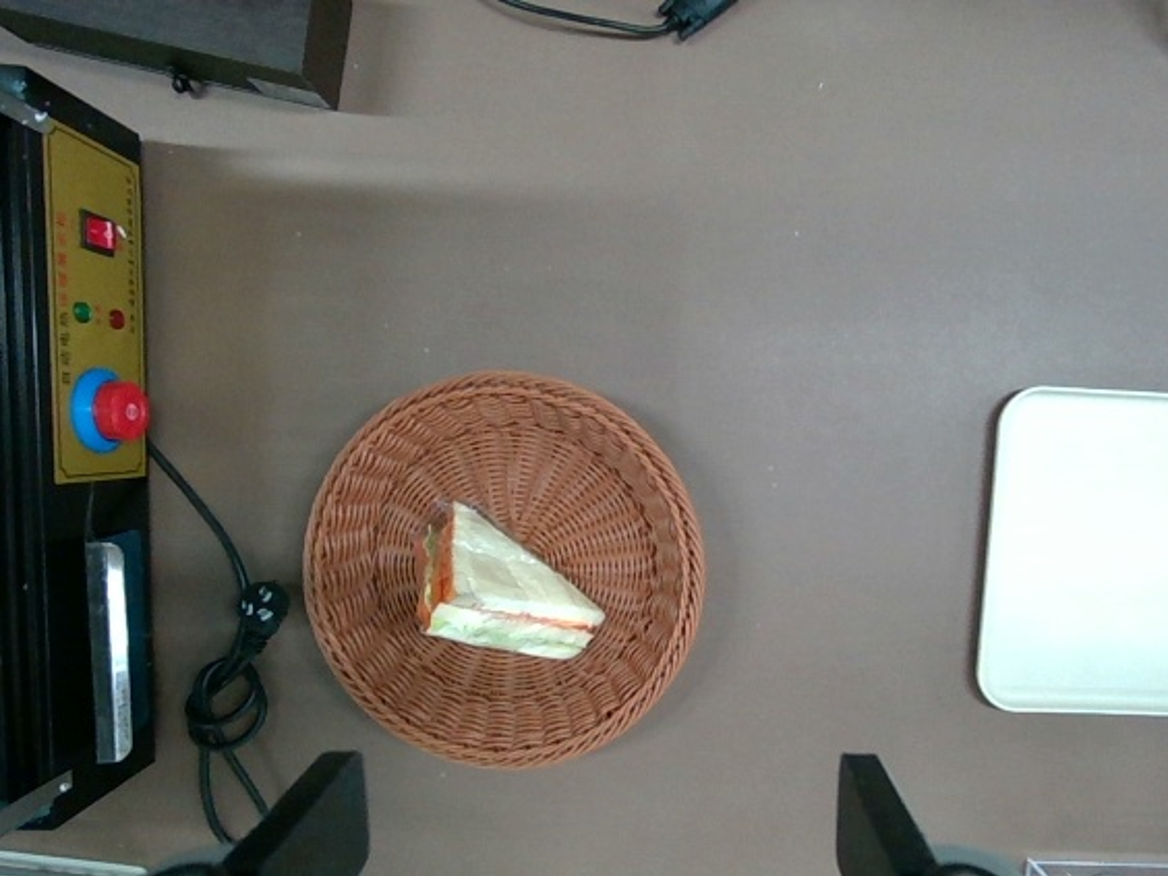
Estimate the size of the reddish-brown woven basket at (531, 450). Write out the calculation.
True span ≈ 29.0 cm
Edges: (305, 569), (703, 569)
Apparent span = 703 − 305 = 398 px
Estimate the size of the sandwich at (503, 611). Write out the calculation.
True span ≈ 13.2 cm
Edges: (421, 549), (563, 657)
Apparent span = √((563 − 421)² + (657 − 549)²) = 178 px
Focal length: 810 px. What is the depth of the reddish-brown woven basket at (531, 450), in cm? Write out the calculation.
Distance = focal length × true span / apparent span = 810 × 29.0 / 398 = 59.0 cm
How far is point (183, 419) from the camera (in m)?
0.623
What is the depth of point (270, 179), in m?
0.608
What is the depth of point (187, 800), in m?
0.652
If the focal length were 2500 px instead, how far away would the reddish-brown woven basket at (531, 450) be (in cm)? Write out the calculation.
Distance = focal length × true span / apparent span = 2500 × 29.0 / 398 = 182.2 cm
